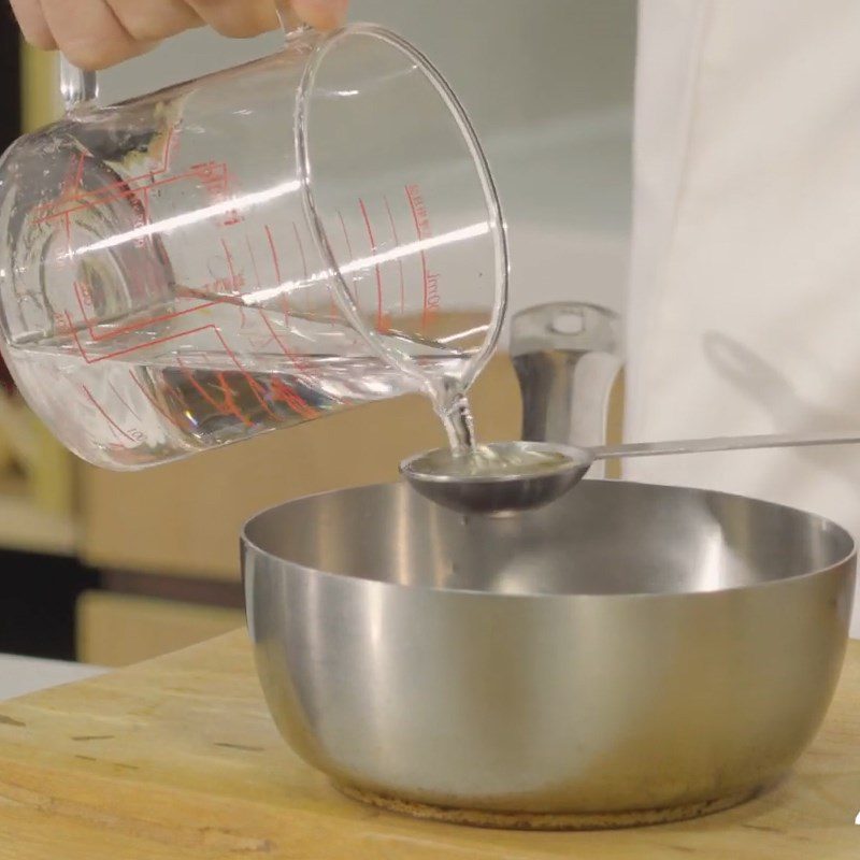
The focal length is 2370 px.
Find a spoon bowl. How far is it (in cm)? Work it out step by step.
Location: (497, 476)
Edges: (409, 481), (587, 470)
Apparent span = sqrt((587 - 409)^2 + (481 - 470)^2) = 178 px
Physical span ≈ 5.1 cm
Depth = focal length * physical span / apparent span = 2370 * 5.1 / 178 = 67.9 cm
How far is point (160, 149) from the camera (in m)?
0.666
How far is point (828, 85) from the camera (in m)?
0.848
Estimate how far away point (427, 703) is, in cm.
58.1
